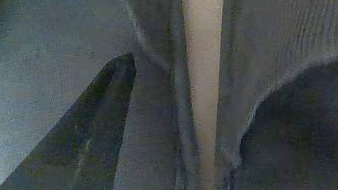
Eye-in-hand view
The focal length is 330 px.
Question: If I'm looking through this camera, how far away is the point at (197, 58)? Give it in mm.
Answer: 161 mm.

Question: Which sits in front relative to the camera, the point at (168, 27) or the point at (129, 158)?
Answer: The point at (129, 158).

Question: Give the depth of the point at (135, 125) relative to the camera. Give it in mm.
Answer: 162 mm.

Question: If I'm looking through this camera, how far away is the point at (135, 168)? Give it in mm.
Answer: 126 mm.

Question: Work out how far the point at (193, 95) is from the camera's viewpoint. Give it in mm.
Answer: 163 mm.

Question: I want to know how far the point at (168, 27) is from the point at (135, 125). Give it in mm.
Answer: 48 mm.

Question: Guess how far the point at (25, 60) is from the lens. Give it in mm.
Answer: 161 mm.

